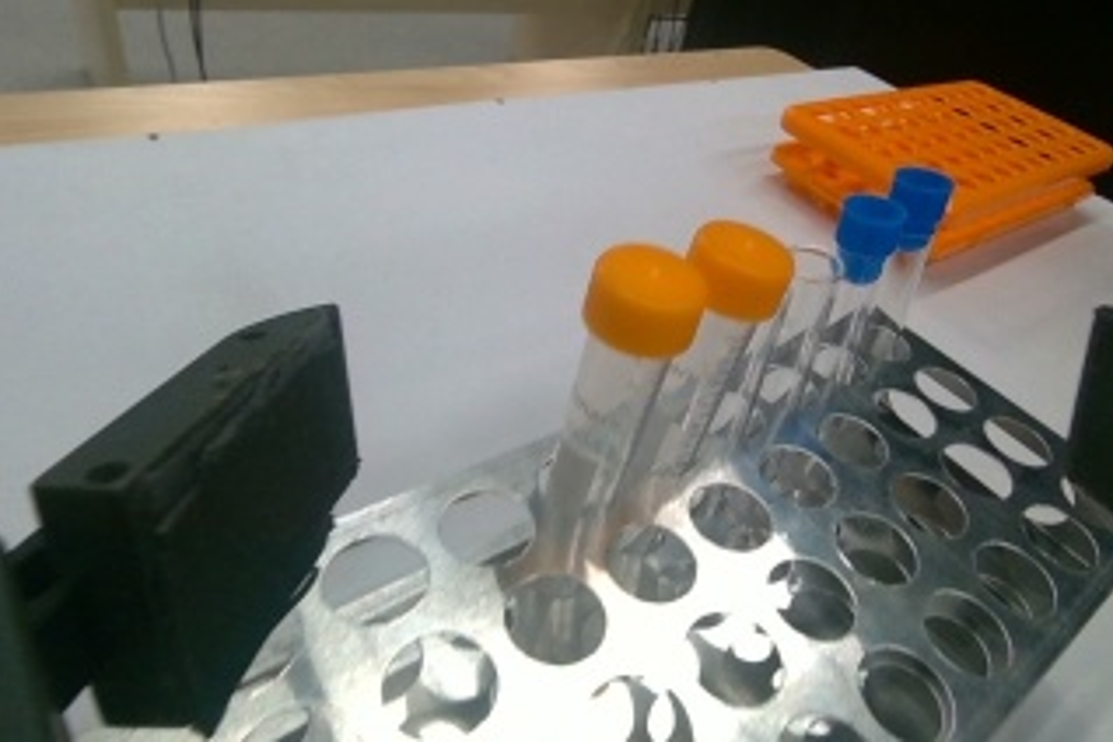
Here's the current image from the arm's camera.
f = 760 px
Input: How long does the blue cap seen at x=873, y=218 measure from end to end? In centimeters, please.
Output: The overall length of the blue cap seen at x=873, y=218 works out to 2.1 centimeters.
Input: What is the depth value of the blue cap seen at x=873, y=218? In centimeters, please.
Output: From the lens, the blue cap seen at x=873, y=218 is about 18.8 centimeters away.
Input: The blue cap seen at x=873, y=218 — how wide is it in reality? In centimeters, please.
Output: The breadth of the blue cap seen at x=873, y=218 is about 1.4 centimeters.
